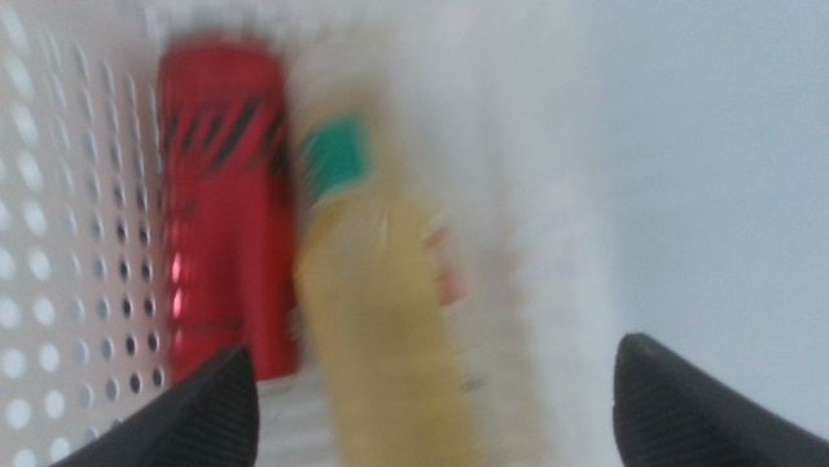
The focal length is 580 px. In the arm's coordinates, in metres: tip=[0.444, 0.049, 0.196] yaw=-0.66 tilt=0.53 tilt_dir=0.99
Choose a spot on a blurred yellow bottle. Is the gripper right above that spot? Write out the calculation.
Blurred yellow bottle: at (382, 324)
Going straight down, the gripper lands at: (445, 350)
Offset right in the image ≈ -0.024 m
Offset up in the image ≈ 0.011 m
Image right, in the arm's axes = (cos(yaw), sin(yaw)) = (cos(-0.66), sin(-0.66)) = (0.790, -0.613)
Image up, in the arm's axes = (-sin(yaw), cos(yaw)) = (0.613, 0.790)
Move = offset right * image right + offset up * image up = -0.024 * (0.790, -0.613) + 0.011 * (0.613, 0.790) = (-0.012, 0.023) m
New position = tip + move = (0.444, 0.049) + (-0.012, 0.023) = (0.432, 0.072) m
Length of the move = sqrt((-0.012)^2 + 0.023^2) = 0.026 m
Lined up (within 0.02 m)? 0.026 >= 0.02, so no
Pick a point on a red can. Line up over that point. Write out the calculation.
Red can: at (227, 221)
Going straight down, the gripper lands at: (445, 350)
Offset right in the image ≈ -0.091 m
Offset up in the image ≈ 0.057 m
Image right, in the arm's axes = (cos(yaw), sin(yaw)) = (cos(-0.66), sin(-0.66)) = (0.790, -0.613)
Image up, in the arm's axes = (-sin(yaw), cos(yaw)) = (0.613, 0.790)
Move = offset right * image right + offset up * image up = -0.091 * (0.790, -0.613) + 0.057 * (0.613, 0.790) = (-0.037, 0.101) m
New position = tip + move = (0.444, 0.049) + (-0.037, 0.101) = (0.407, 0.150) m
Length of the move = sqrt((-0.037)^2 + 0.101^2) = 0.108 m
Lined up before the move (within 0.02 m)? 0.108 >= 0.02, so no
